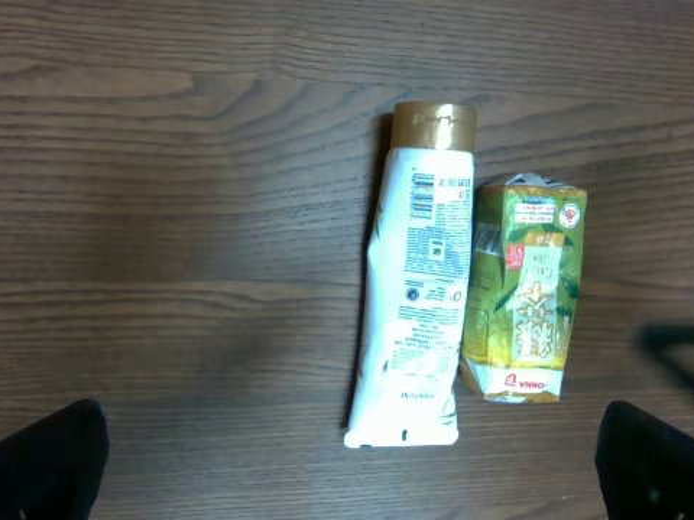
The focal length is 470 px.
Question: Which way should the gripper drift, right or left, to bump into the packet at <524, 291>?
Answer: right

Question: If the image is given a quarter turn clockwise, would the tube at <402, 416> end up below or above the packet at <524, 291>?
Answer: above

